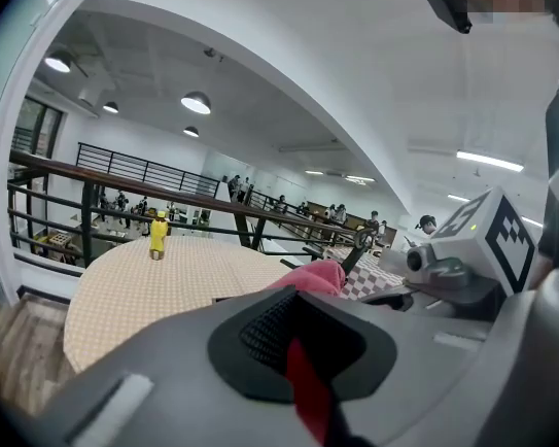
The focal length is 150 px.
For pixel x=172, y=312 and pixel x=298, y=107, which is farther from the camera? Answer in a sentence. -> Pixel x=298, y=107 lies farther out.
Roughly how far is pixel x=395, y=149 from pixel x=429, y=205 in the actual scene in m? Tell me briefly. -> Approximately 3.70 m.
How far into the scene is pixel x=289, y=102, counting from the camera in m? Tell me briefly. -> Close to 3.31 m.
